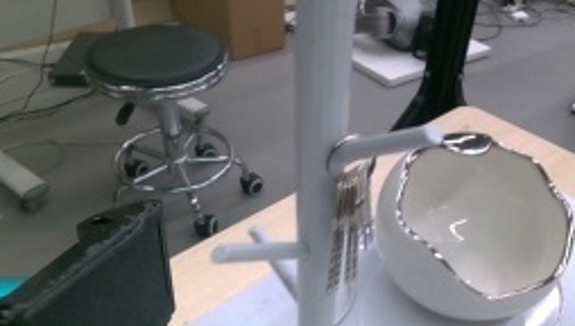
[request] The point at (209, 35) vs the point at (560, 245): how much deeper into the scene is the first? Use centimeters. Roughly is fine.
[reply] ~97 centimeters
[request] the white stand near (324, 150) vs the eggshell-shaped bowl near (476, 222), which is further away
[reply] the eggshell-shaped bowl
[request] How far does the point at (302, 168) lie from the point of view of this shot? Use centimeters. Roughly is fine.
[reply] ~20 centimeters
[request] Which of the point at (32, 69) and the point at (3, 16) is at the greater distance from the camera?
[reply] the point at (32, 69)
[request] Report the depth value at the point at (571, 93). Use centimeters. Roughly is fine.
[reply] ~207 centimeters
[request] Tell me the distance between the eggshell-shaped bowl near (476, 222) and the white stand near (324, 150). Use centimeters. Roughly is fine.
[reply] ~23 centimeters
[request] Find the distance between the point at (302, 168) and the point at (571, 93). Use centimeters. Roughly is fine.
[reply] ~229 centimeters
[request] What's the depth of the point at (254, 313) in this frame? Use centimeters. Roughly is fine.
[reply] ~36 centimeters
